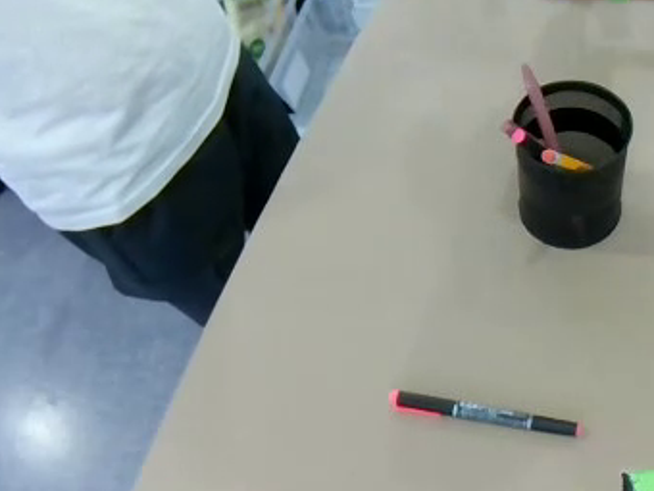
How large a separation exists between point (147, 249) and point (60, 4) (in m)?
0.336

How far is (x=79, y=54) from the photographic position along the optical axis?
0.636m

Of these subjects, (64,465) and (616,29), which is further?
(64,465)

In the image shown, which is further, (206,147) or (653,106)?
(206,147)

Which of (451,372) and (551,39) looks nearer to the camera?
(451,372)

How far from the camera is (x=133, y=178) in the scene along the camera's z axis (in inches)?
29.67

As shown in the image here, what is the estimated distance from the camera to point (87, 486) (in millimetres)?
1611

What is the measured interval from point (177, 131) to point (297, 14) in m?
1.500

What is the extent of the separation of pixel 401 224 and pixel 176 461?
10.24 inches

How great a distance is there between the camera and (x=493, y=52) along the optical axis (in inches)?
25.15

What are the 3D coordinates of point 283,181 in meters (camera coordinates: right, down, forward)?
(-0.039, -0.057, 0.624)

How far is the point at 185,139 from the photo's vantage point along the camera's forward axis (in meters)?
0.780

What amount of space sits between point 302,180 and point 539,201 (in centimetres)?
22.1

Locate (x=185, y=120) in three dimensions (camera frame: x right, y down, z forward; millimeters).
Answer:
(-160, -141, 770)

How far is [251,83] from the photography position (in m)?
0.946

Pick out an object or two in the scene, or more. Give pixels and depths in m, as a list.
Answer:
- red-and-black pen [487, 414]: 0.458 m
- pen holder [576, 201]: 0.463 m

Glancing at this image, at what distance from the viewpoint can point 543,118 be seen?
0.447 meters

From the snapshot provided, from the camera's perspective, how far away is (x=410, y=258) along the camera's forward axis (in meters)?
0.547
